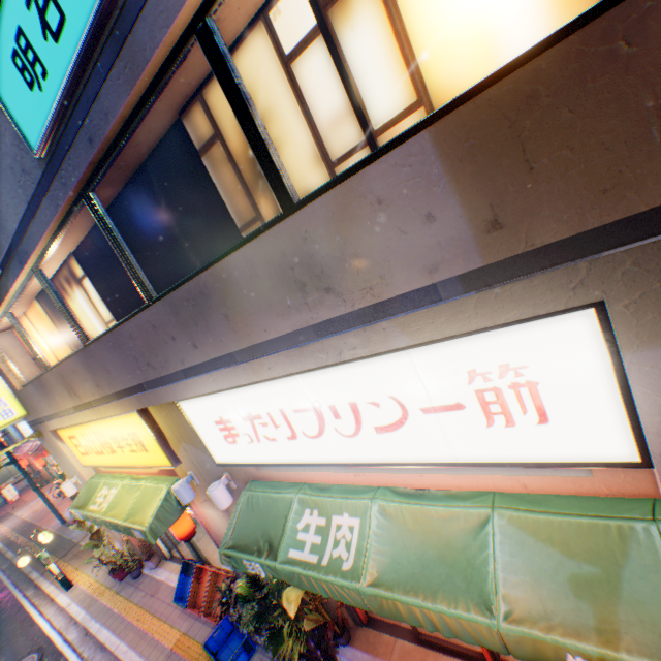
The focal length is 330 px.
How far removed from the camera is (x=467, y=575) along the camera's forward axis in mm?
2980

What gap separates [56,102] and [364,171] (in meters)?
3.48

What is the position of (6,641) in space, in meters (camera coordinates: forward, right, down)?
(10.86, -10.64, 10.23)

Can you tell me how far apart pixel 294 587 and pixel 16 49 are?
8.07 meters

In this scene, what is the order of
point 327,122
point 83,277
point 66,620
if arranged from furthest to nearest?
point 66,620
point 83,277
point 327,122

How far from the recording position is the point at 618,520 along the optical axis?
8.41ft

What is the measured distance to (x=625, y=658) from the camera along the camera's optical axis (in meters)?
2.14

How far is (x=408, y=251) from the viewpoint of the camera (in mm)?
2404

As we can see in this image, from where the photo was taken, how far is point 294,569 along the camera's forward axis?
395cm

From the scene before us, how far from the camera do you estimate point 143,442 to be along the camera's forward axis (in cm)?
685

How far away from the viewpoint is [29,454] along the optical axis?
21797mm

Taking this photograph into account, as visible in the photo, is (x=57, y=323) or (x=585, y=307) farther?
(x=57, y=323)

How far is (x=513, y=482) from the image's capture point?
3150 mm

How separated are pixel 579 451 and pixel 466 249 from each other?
182 cm

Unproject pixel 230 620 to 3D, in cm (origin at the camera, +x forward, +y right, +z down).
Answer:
(724, -218, 635)

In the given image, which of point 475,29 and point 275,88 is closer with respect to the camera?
point 475,29

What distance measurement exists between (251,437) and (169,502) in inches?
143

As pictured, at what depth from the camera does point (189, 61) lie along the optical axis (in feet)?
9.68

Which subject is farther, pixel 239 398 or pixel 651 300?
pixel 239 398

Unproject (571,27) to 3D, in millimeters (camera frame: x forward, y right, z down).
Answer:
(1654, 1207, -1517)

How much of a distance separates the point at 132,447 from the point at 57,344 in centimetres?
339

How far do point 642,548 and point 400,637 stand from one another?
506 cm

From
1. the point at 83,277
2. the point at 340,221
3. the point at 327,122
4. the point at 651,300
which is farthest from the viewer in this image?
the point at 83,277
